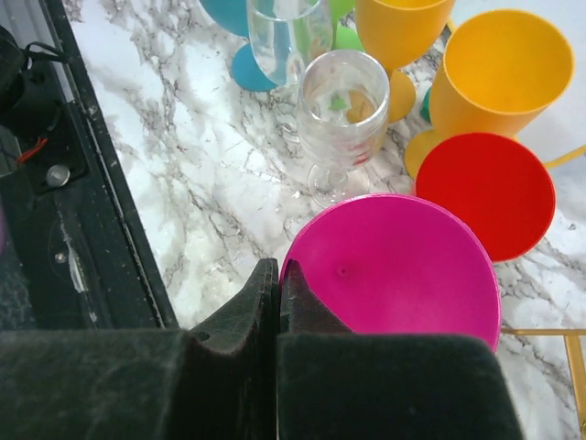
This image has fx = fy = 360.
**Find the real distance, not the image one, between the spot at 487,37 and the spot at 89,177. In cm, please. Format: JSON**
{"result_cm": 44.1}

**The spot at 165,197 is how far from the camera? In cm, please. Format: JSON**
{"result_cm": 42.0}

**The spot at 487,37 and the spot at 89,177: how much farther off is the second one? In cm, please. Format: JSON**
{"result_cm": 17.2}

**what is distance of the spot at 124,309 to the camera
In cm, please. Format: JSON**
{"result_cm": 39.3}

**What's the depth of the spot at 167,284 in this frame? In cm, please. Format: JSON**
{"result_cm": 39.4}

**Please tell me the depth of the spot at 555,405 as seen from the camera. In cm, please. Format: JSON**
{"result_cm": 33.2}

